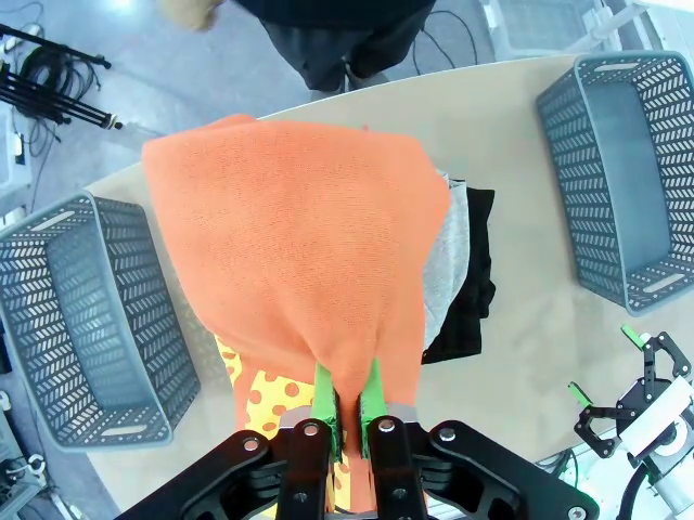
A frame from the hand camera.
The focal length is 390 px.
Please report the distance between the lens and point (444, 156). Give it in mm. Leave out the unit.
468
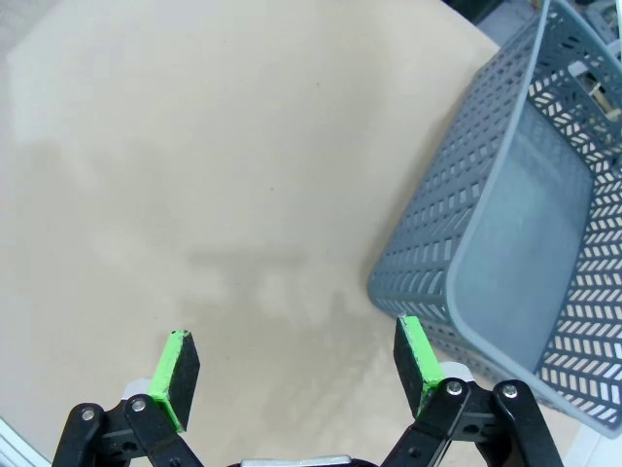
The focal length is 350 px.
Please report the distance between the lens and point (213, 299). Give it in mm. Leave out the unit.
238
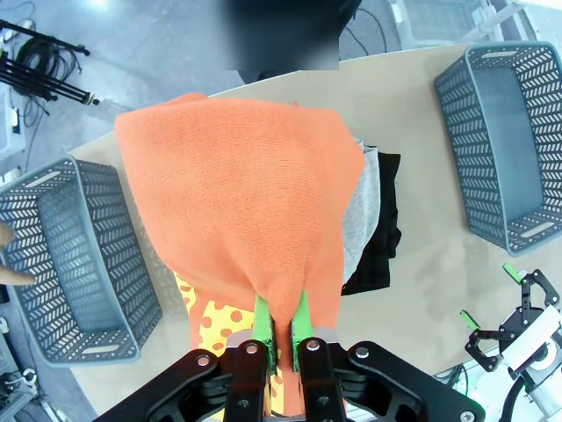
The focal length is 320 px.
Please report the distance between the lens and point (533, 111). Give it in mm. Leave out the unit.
432
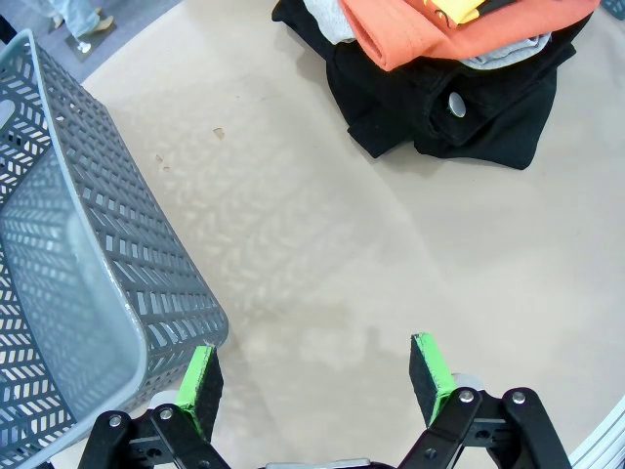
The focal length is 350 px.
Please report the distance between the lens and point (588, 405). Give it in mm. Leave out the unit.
204
